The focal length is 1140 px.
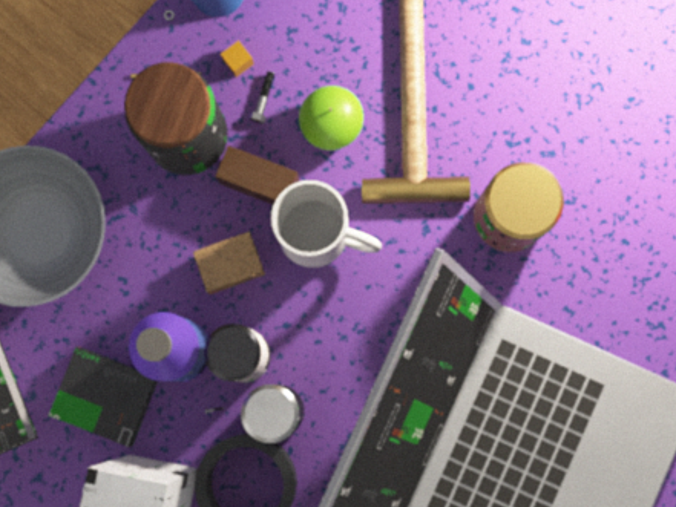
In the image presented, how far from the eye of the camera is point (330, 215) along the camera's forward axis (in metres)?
1.187

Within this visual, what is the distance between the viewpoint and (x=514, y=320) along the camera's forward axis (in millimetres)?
1164

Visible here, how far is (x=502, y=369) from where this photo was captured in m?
1.157

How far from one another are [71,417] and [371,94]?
457 mm

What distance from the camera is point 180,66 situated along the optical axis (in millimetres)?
1066

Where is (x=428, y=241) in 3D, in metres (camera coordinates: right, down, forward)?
(0.094, -0.013, 1.186)

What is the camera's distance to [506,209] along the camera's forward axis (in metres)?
1.078

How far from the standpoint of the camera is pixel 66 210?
1.190 metres

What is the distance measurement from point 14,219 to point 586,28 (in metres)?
0.635

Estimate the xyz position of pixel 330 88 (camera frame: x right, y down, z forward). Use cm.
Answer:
(-0.8, -16.8, 115.5)

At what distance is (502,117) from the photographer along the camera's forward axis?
1201mm

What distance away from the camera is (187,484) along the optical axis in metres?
1.103

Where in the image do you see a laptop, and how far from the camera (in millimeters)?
(491, 469), 1146 millimeters

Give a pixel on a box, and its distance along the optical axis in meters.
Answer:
(229, 262), 1.156 meters
